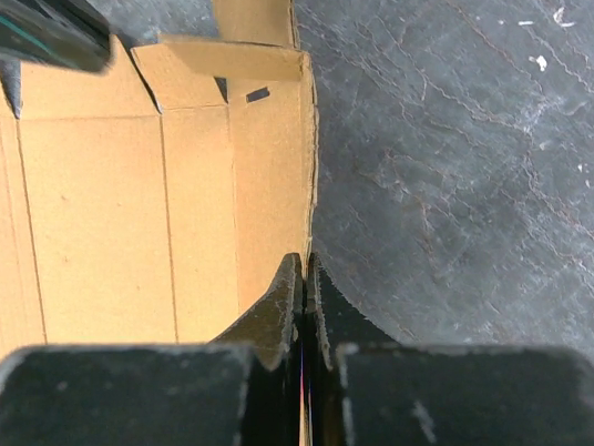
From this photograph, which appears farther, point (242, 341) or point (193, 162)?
point (193, 162)

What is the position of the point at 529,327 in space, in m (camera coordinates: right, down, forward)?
(0.146, 0.066, 0.268)

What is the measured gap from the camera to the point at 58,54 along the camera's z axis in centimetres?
11.0

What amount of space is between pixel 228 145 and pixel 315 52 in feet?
0.24

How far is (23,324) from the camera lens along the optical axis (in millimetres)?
284

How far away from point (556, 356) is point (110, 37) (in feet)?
0.40

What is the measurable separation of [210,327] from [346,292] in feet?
0.29

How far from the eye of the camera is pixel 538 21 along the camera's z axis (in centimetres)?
22.7

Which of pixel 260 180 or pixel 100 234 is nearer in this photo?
pixel 260 180

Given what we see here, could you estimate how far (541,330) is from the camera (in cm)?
26.8

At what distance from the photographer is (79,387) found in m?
0.03

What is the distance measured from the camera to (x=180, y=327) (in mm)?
278

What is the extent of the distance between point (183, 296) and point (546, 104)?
9.54 inches

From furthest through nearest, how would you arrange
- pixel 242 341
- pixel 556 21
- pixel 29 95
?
pixel 29 95 > pixel 556 21 > pixel 242 341

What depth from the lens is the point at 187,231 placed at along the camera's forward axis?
0.867 ft

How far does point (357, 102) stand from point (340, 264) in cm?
9.8

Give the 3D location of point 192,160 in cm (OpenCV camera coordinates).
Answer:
(-6.1, -3.7, 25.4)

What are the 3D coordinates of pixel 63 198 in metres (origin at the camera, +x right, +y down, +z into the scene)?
(-0.141, -0.015, 0.264)

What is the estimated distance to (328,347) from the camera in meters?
0.07

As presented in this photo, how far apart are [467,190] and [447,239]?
1.24 inches

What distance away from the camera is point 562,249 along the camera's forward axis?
0.26m

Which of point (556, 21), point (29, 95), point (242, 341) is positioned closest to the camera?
point (242, 341)

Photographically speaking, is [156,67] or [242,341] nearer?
[242,341]
